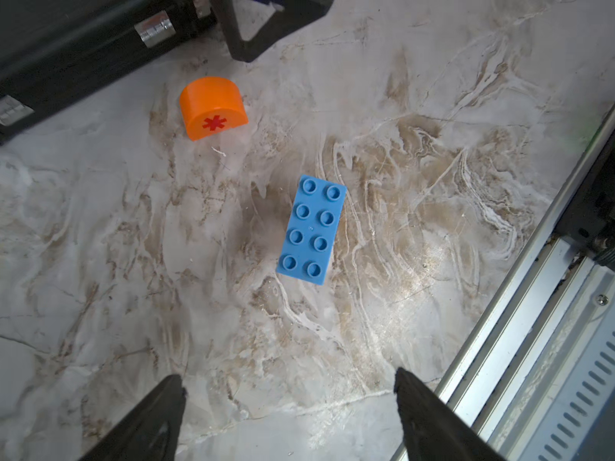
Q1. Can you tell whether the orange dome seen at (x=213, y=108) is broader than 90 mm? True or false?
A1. false

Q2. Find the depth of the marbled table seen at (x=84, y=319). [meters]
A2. Seen from the camera, the marbled table seen at (x=84, y=319) lies at a depth of 0.265 m.

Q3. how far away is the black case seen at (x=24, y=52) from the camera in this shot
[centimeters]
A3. The depth of the black case seen at (x=24, y=52) is 22.3 cm.

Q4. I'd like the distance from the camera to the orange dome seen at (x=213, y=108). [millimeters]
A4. From the lens, the orange dome seen at (x=213, y=108) is about 241 mm away.

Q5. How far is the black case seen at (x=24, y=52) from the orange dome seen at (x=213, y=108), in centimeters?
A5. Going straight from the black case seen at (x=24, y=52) to the orange dome seen at (x=213, y=108) covers 16.1 cm.

